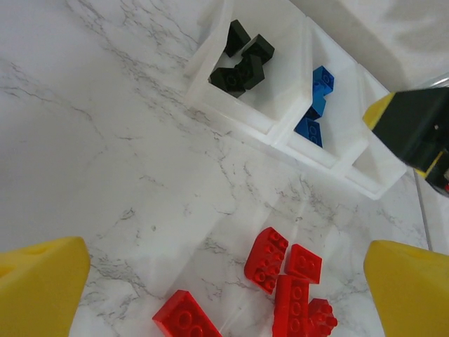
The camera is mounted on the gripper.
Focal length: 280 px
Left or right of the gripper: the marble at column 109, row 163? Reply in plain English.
Relative to my fingers, the marble at column 109, row 163 is on my left.
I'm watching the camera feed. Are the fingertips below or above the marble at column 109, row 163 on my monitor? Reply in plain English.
The fingertips appear below the marble at column 109, row 163 in the camera image.
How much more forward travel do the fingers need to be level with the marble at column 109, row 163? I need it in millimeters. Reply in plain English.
The marble at column 109, row 163 lies ahead of the gripper tips, along the gripper axis, by 142 mm.
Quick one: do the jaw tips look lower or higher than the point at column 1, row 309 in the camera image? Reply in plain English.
In the camera image, the jaw tips appear higher than the point at column 1, row 309.
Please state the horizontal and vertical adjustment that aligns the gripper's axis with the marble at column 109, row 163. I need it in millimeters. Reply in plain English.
To line the gripper up with the marble at column 109, row 163 in its own frame, it should move 104 mm to the left and 43 mm down.
